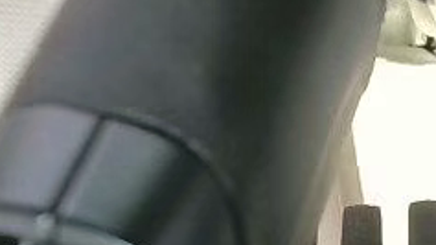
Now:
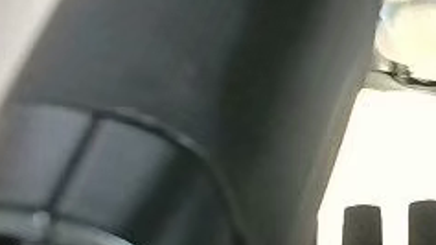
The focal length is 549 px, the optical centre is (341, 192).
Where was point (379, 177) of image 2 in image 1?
[416, 153]
